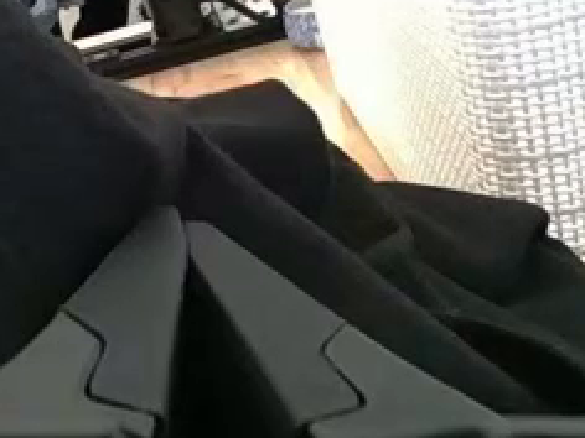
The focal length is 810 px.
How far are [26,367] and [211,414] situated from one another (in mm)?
30

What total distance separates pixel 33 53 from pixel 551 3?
23.9 cm

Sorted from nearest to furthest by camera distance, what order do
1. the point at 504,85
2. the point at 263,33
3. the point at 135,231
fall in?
1. the point at 135,231
2. the point at 504,85
3. the point at 263,33

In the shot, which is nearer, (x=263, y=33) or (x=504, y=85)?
(x=504, y=85)

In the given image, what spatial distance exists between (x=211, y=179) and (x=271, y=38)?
64.0cm

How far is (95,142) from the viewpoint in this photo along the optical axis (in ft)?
0.350

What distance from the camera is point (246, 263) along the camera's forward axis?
0.304 feet

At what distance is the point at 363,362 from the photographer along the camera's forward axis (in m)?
0.072

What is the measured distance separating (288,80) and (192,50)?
139 mm

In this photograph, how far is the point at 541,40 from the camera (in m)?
0.311

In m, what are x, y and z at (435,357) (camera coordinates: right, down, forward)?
(0.022, 0.022, 0.143)

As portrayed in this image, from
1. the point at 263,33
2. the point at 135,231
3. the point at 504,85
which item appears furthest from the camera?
the point at 263,33

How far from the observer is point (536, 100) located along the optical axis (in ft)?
1.060

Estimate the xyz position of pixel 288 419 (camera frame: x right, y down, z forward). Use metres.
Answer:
(-0.001, 0.016, 0.067)

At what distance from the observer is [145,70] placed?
0.744 metres

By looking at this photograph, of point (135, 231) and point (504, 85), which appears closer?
point (135, 231)

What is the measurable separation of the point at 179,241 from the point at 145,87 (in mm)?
637

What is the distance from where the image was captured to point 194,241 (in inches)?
3.90

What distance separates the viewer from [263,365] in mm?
72

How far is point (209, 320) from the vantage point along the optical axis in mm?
88

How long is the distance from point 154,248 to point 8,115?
0.029m

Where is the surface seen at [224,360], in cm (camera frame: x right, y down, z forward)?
(-0.7, 1.4, 8.4)
